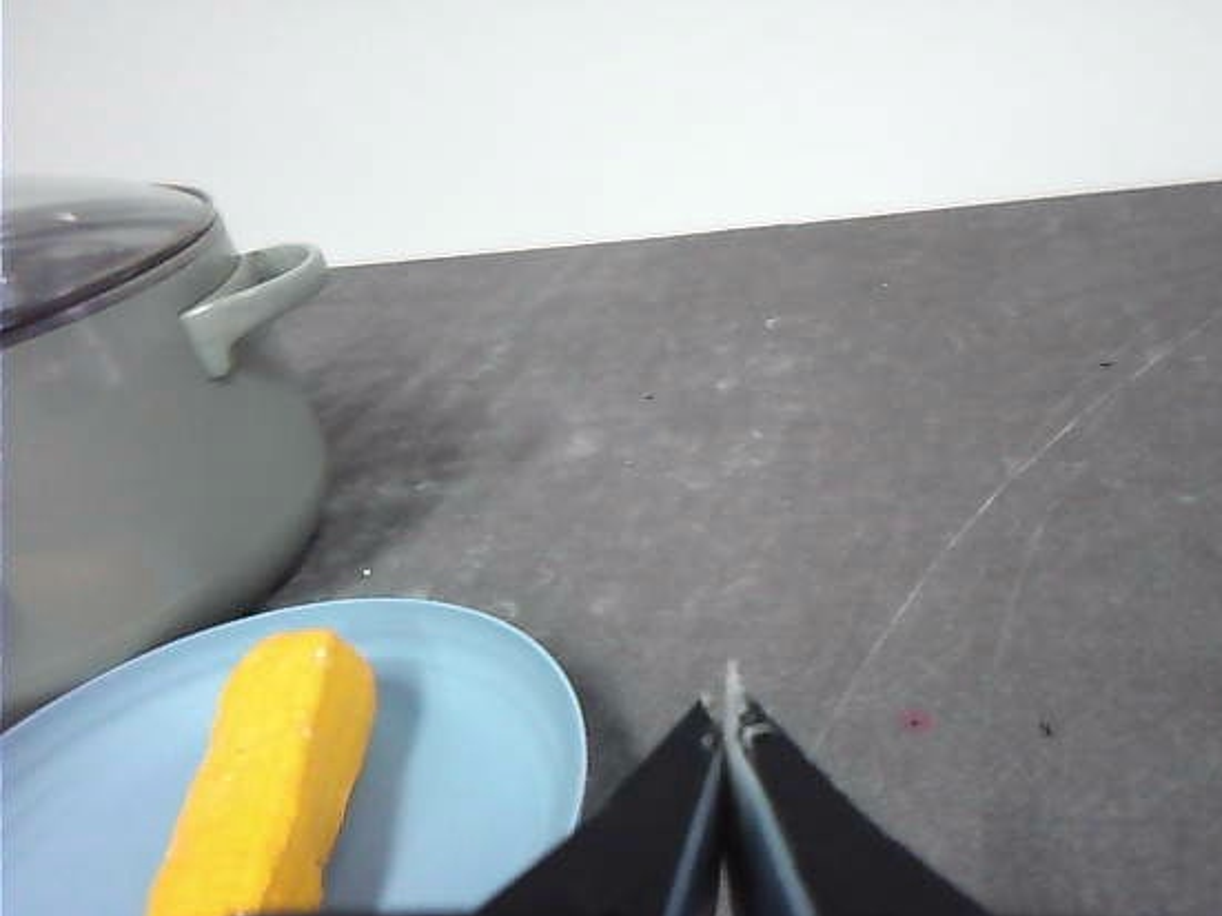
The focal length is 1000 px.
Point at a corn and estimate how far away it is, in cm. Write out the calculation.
Location: (262, 810)
Edge pixels: (198, 771), (340, 823)
Size in the image = sqrt((340 - 198)^2 + (823 - 771)^2) = 151 px
True size: about 3.9 cm
Distance from the camera = focal length * true size / size in the image = 1000 * 3.9 / 151 = 25.8 cm
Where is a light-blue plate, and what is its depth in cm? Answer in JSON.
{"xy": [471, 786], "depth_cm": 29.3}
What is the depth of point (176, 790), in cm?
30.8
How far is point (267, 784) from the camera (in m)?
0.256
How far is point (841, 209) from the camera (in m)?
0.730
